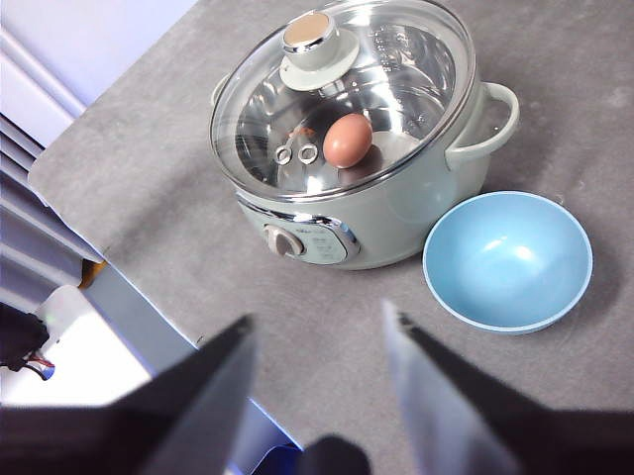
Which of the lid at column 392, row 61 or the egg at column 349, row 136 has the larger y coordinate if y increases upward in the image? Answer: The lid.
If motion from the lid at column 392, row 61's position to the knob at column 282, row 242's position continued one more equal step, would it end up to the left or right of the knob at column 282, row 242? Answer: Left.
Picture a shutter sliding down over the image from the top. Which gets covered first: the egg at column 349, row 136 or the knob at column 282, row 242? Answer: The egg.
